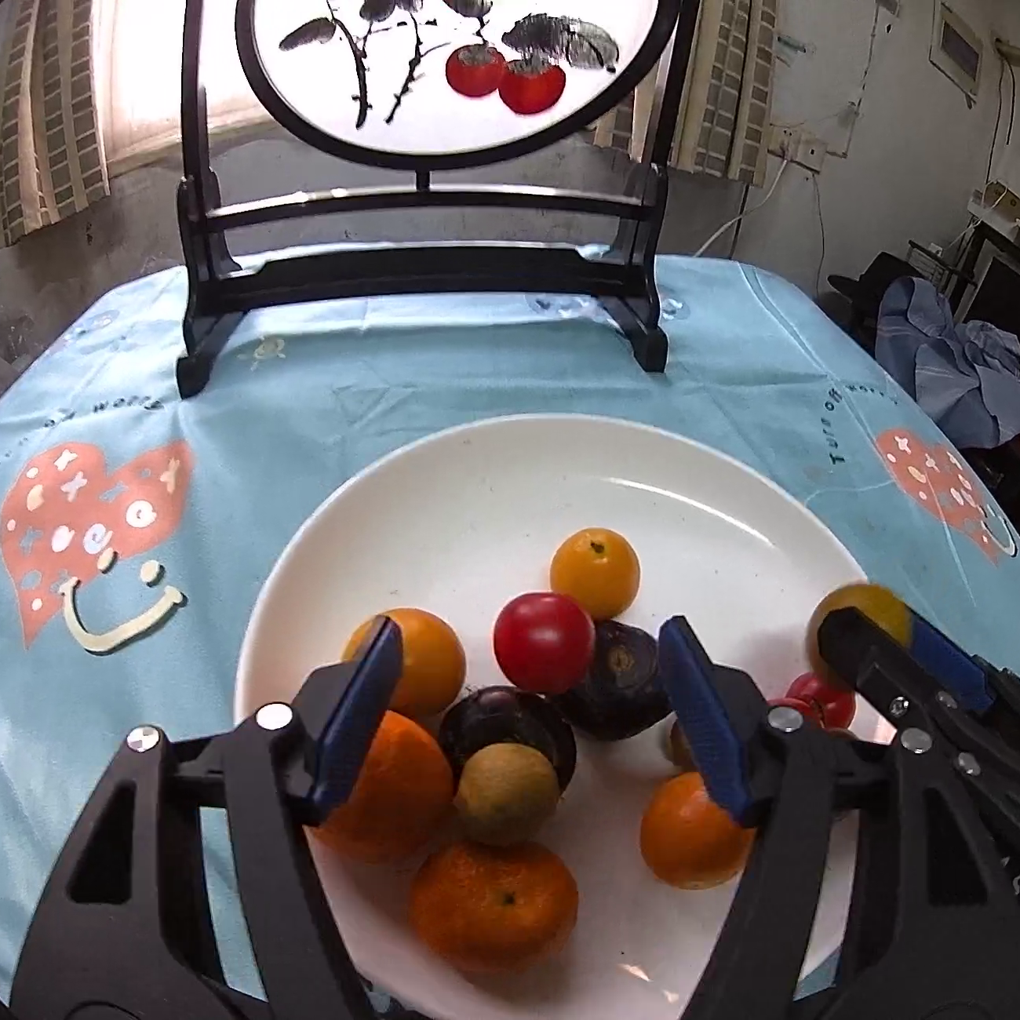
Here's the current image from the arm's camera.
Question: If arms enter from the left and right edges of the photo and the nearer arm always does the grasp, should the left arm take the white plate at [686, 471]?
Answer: No.

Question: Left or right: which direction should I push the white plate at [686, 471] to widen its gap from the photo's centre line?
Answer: Right.

